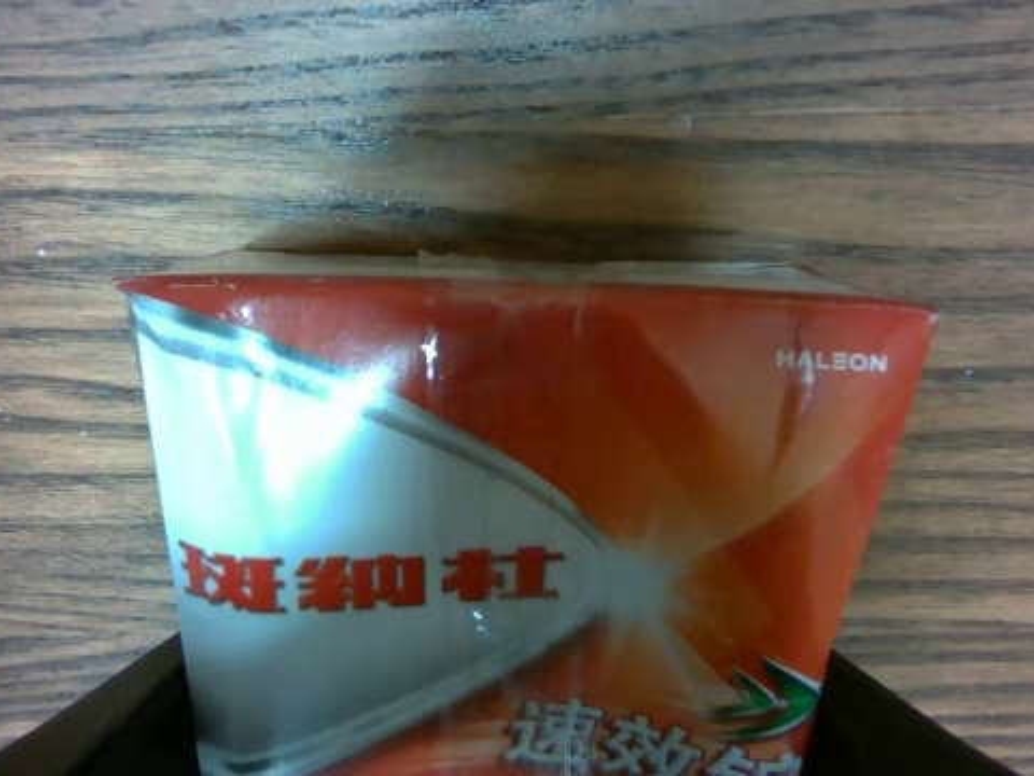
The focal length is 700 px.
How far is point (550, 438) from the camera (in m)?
0.06
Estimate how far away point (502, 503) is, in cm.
6.2
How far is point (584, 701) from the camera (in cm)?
6.8
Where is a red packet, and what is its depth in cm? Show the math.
Location: (522, 470)
Edges: (163, 513), (874, 517)
Span in the image = √((874 − 163)² + (517 − 513)²) = 711 px
Physical span ≈ 6.6 cm
Depth = focal length × physical span / span in the image = 700 × 6.6 / 711 = 6.5 cm
